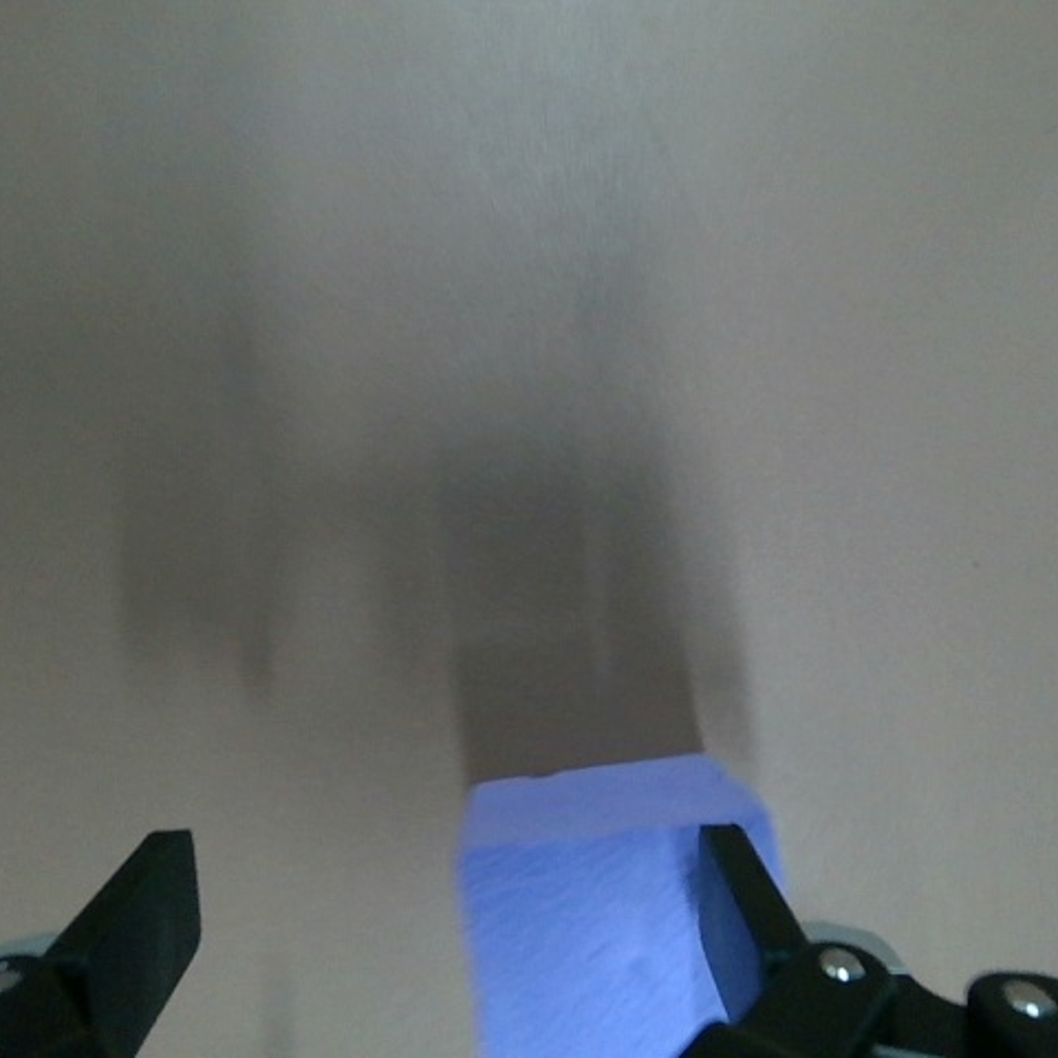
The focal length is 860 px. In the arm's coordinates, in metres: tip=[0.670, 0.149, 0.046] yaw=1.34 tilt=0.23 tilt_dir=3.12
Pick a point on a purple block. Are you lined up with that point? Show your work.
Purple block: at (576, 858)
Where the gripper would land: (458, 820)
Error right in the picture ≈ 0.024 m
Error up in the picture ≈ -0.001 m
Picture right, in the arm's axes = (cos(yaw), sin(yaw)) = (cos(1.34), sin(1.34)) = (0.229, 0.973)
Picture up, in the arm's axes = (-sin(yaw), cos(yaw)) = (-0.973, 0.229)
Move = error right · picture right + error up · picture up = 0.024 · (0.229, 0.973) + (-0.001) · (-0.973, 0.229) = (0.006, 0.023) m
New position = tip + move = (0.670, 0.149) + (0.006, 0.023) = (0.676, 0.172) m
Distance to move = √(0.006² + 0.023²) = 0.024 m
Lined up (within 0.02 m)? 0.024 ≥ 0.02, so no
